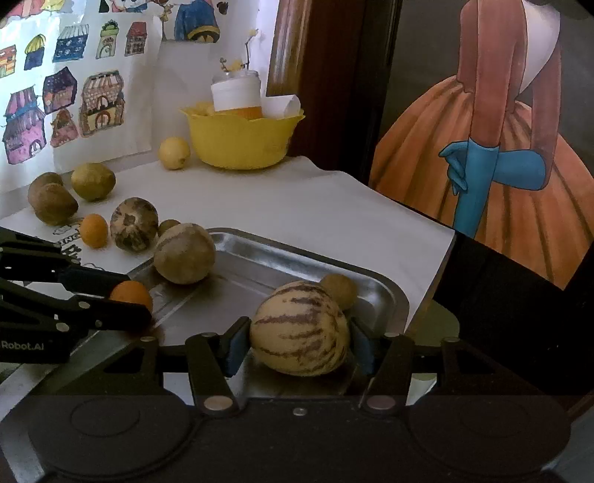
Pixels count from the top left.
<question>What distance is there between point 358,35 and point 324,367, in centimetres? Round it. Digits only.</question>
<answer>71</answer>
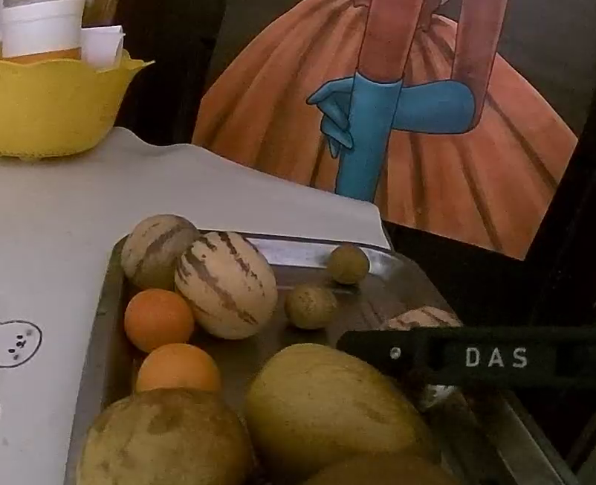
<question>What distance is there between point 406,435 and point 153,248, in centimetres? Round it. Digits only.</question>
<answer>18</answer>
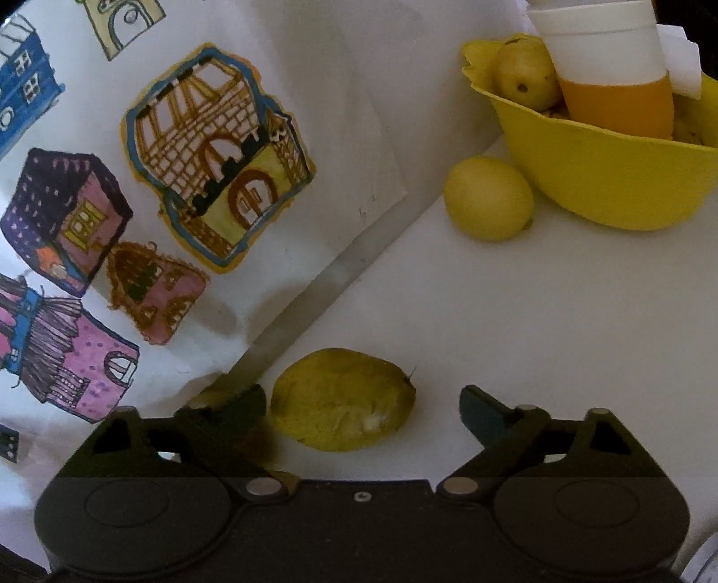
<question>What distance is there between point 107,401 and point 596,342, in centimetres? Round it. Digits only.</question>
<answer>28</answer>
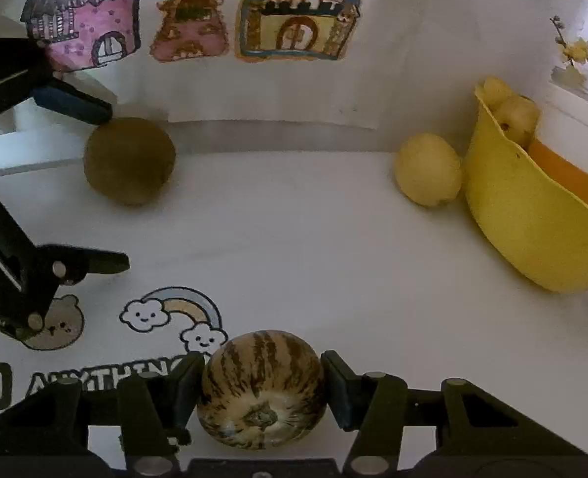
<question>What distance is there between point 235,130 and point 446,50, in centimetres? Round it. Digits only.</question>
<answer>17</answer>
